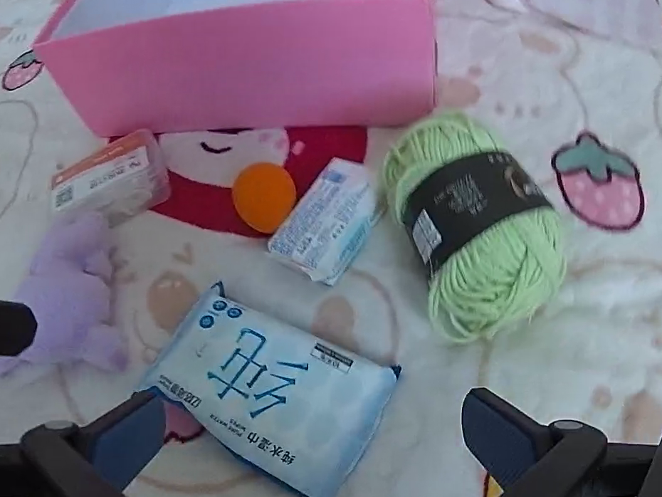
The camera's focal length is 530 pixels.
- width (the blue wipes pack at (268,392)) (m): 0.07
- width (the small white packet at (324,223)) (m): 0.05
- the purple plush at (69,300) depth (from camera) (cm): 29
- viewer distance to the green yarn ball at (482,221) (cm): 24
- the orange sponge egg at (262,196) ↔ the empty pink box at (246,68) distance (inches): 4
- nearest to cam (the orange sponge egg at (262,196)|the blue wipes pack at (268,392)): blue wipes pack
